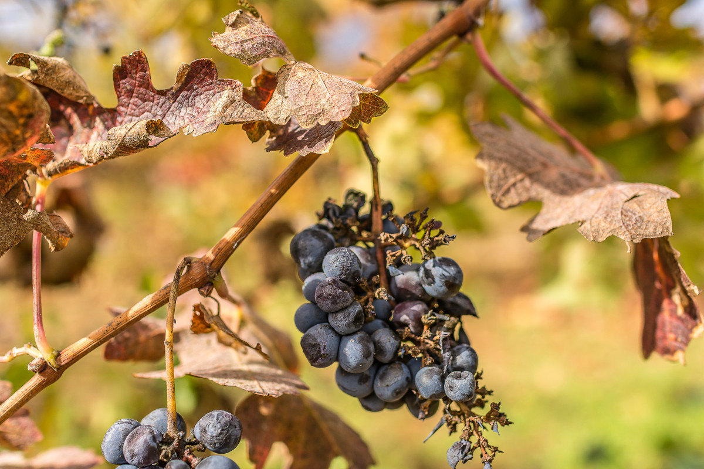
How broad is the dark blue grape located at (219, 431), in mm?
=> 12 millimetres.
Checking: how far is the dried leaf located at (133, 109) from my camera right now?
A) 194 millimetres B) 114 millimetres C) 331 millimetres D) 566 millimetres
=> A
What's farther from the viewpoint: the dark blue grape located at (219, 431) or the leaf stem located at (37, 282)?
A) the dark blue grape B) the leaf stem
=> B
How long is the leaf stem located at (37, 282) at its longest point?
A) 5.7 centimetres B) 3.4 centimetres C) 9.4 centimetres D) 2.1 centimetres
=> A
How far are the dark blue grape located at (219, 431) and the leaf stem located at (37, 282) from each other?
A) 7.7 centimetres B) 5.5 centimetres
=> A
